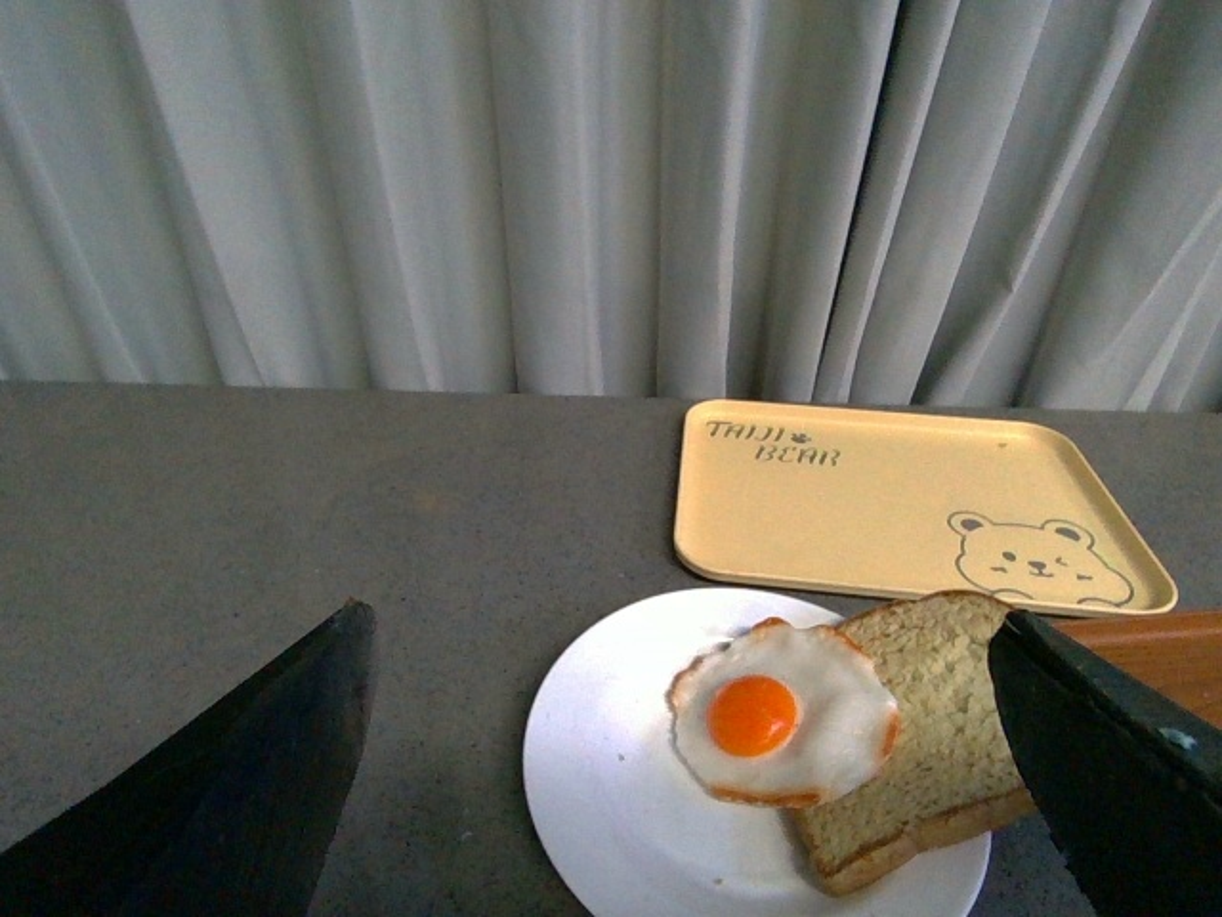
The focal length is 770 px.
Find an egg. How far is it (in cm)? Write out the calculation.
Location: (787, 717)
Opposite edges: (689, 771), (872, 668)
Size in pixels = √((872 - 689)² + (771 - 668)²) = 210 px
Physical size ≈ 9.6 cm
Depth = focal length × physical size / size in pixels = 770 × 9.6 / 210 = 35.2 cm
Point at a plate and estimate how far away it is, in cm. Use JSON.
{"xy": [634, 835], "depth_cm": 32.7}
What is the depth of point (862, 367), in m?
0.68
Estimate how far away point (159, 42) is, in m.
0.52
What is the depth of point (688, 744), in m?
0.36
